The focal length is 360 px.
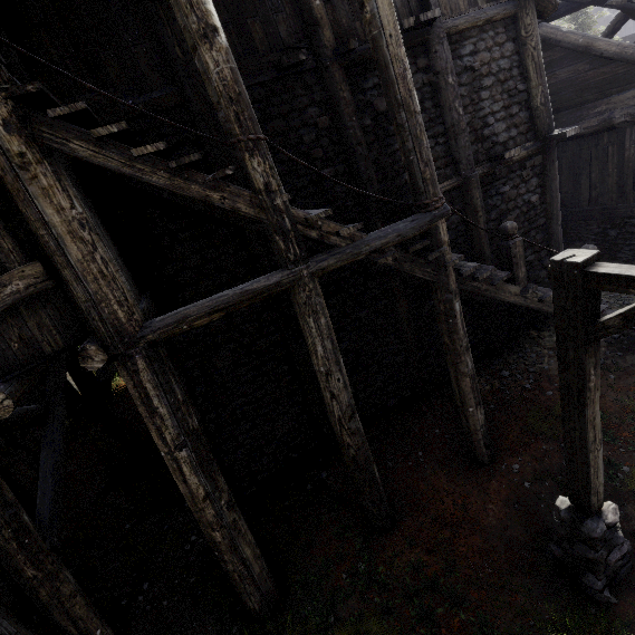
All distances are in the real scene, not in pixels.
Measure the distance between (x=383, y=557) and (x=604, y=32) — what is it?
18.3 m

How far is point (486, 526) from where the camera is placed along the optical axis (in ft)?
20.1

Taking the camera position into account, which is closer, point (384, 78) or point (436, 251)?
point (384, 78)

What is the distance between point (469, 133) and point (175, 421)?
8114mm

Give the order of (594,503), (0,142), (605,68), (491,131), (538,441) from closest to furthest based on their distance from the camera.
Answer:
(0,142) → (594,503) → (538,441) → (491,131) → (605,68)

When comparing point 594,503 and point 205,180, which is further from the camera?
point 594,503

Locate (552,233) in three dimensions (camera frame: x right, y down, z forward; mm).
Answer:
(6203, -2201, 9382)

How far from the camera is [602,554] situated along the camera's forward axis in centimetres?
462

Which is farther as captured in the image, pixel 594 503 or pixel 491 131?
pixel 491 131

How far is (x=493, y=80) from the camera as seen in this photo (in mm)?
7758

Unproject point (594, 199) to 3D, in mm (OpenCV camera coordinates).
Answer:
(8441, -3603, 10859)

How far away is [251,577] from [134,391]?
353 centimetres

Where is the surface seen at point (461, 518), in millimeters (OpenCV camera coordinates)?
(2573, 3585, 6370)

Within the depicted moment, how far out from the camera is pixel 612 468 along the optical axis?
636 centimetres

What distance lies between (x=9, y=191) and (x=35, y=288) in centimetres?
102

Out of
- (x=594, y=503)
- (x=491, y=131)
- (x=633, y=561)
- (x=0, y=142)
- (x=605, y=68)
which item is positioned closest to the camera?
(x=0, y=142)

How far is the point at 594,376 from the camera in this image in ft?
12.7

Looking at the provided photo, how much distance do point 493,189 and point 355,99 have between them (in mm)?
3919

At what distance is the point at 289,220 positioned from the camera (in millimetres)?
4636

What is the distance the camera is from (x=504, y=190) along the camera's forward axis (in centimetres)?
832

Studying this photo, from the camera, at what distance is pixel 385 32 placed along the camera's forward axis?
4.56 metres

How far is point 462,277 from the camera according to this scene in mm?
5931

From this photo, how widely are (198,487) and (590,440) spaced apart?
497 cm
